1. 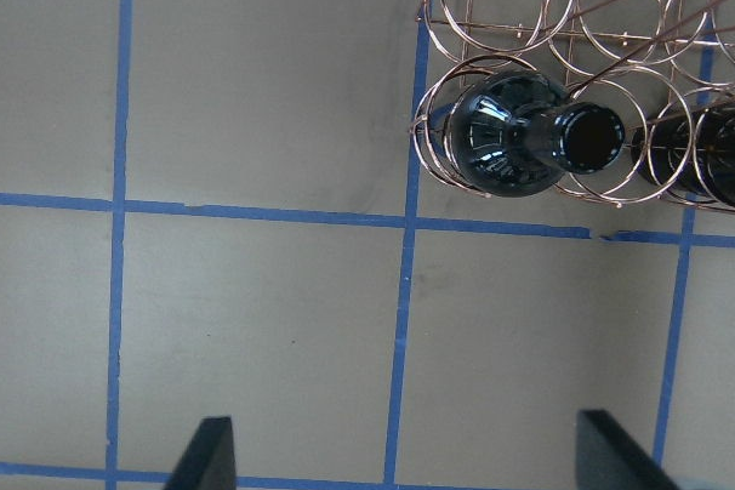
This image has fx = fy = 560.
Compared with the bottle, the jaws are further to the left in the image.
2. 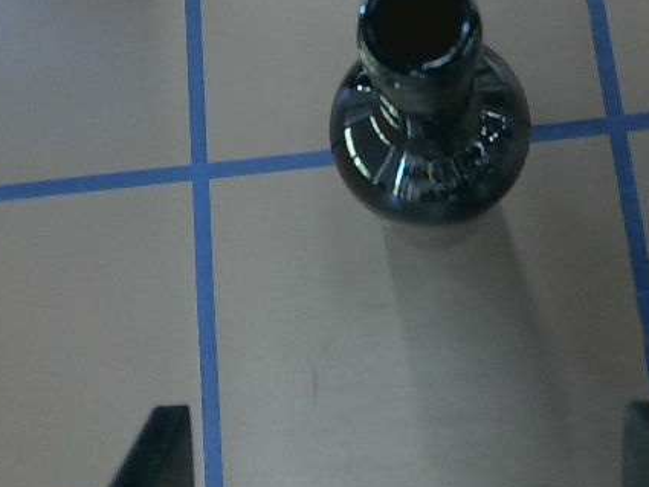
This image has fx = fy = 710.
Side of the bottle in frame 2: right.
